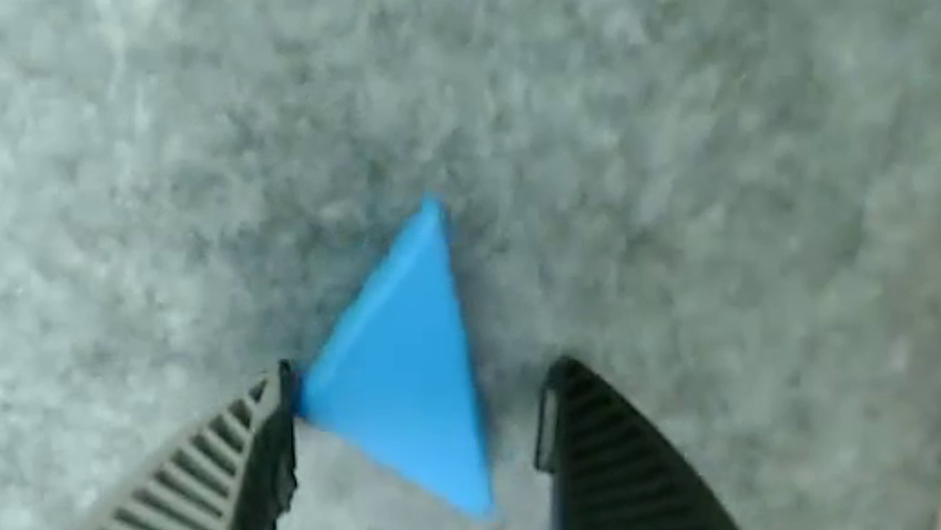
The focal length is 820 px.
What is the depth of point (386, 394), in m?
0.112
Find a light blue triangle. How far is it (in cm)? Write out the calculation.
Position in the image: (397, 354)
Opposite edges: (300, 385), (470, 354)
Apparent size = √((470 − 300)² + (385 − 354)²) = 173 px
Actual size ≈ 2.5 cm
Depth = focal length × actual size / apparent size = 820 × 2.5 / 173 = 11.8 cm
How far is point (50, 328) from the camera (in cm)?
11.4
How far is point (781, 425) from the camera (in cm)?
12.7
